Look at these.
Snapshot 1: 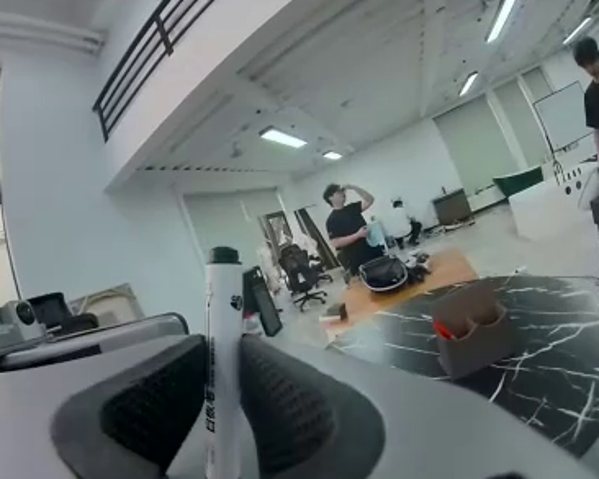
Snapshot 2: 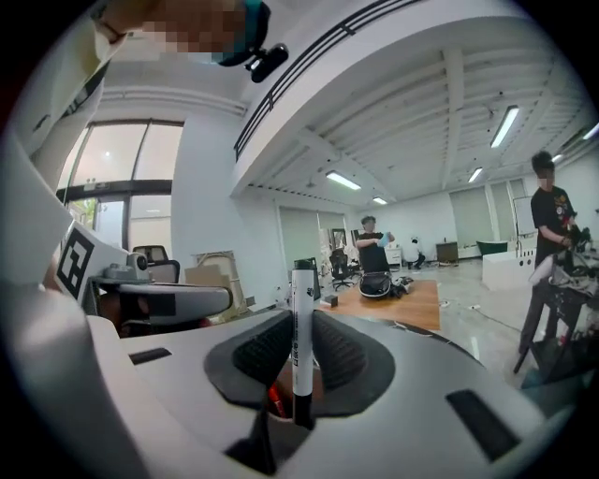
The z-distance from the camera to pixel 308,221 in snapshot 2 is 13.7 feet.
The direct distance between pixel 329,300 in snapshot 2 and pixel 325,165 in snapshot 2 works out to 7.9 feet.
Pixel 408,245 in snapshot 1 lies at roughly 18.8 feet from the camera.
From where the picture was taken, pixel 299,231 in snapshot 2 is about 12.7 feet away.
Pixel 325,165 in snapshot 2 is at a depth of 8.3 feet.
